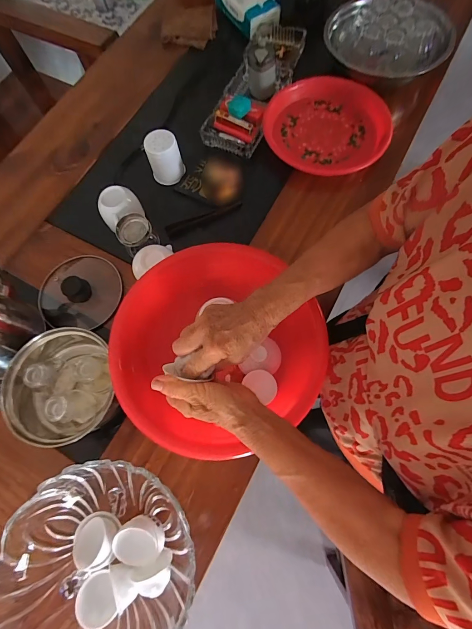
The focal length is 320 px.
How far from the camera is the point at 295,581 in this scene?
1037 mm

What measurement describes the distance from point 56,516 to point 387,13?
3.538 ft

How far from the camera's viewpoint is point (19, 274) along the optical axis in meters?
0.612

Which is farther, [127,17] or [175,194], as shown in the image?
[127,17]

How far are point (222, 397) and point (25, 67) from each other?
58.92 inches

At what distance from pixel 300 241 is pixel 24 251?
0.536 m

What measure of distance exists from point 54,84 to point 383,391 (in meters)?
1.519

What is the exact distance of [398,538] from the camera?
26.5 cm

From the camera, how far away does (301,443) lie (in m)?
0.329

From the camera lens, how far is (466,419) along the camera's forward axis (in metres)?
0.229

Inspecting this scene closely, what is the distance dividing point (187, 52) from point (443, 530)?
1.002 m

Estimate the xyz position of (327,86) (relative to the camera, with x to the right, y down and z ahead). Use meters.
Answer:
(0.196, -0.488, 0.675)

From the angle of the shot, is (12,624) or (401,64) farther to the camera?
(401,64)

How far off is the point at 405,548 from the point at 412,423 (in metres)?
0.098

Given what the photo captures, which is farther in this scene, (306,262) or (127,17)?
(127,17)

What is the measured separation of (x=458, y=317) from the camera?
0.236 metres

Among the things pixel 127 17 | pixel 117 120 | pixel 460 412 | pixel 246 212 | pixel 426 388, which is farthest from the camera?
pixel 127 17

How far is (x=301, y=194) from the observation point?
62.7 cm

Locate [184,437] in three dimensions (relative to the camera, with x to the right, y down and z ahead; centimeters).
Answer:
(-6.6, 16.0, 40.9)

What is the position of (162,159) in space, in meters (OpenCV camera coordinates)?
(-0.141, -0.298, 0.606)

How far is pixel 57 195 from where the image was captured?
66.4cm

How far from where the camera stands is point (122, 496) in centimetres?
44.5

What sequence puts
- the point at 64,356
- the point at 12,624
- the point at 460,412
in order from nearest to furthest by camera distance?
the point at 460,412, the point at 12,624, the point at 64,356
